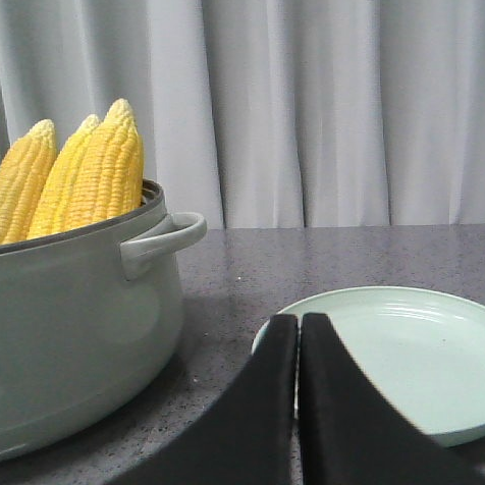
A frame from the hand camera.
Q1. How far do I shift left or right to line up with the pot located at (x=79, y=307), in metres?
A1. Probably 0.123 metres left.

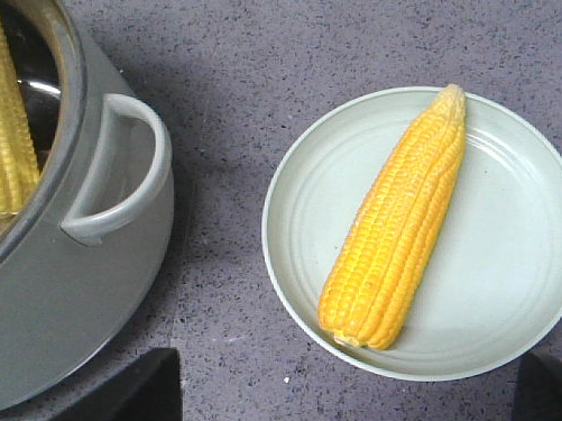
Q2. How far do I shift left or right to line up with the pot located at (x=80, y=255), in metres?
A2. Probably 0.127 metres left.

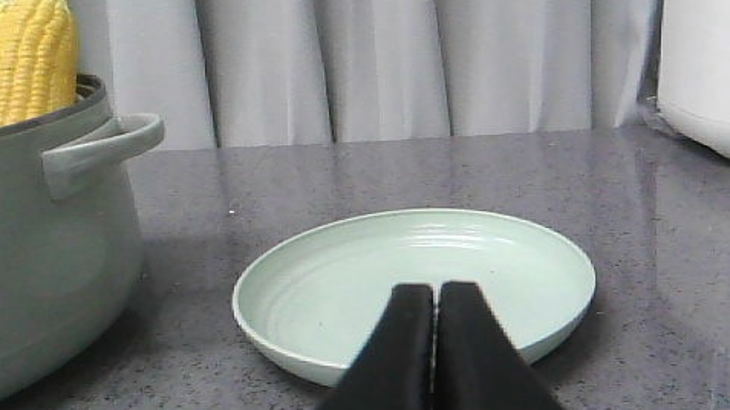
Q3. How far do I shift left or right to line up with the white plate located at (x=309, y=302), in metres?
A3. Probably 0.070 metres left.

